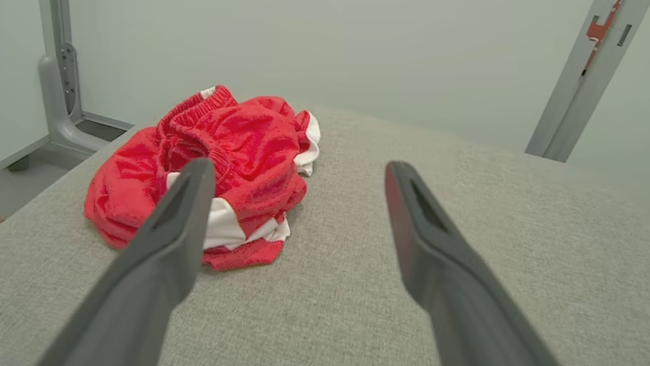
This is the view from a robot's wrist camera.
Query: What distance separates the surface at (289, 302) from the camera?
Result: 26.4 cm
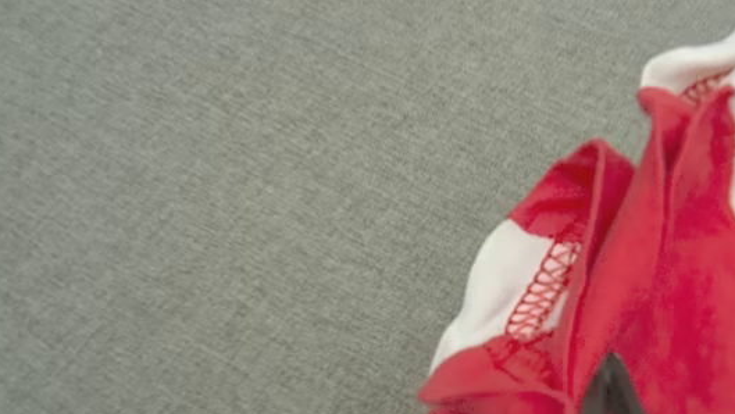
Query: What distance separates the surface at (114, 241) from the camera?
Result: 19.5 cm
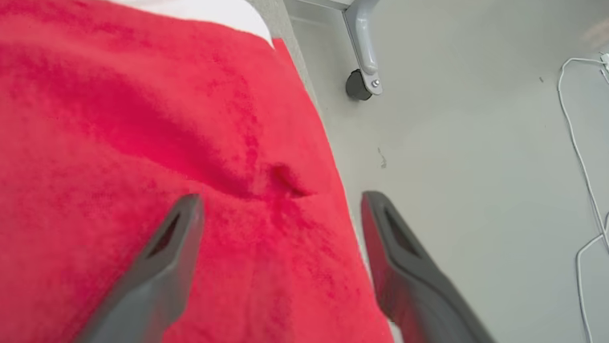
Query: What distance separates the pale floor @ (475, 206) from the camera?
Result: 103.5 cm
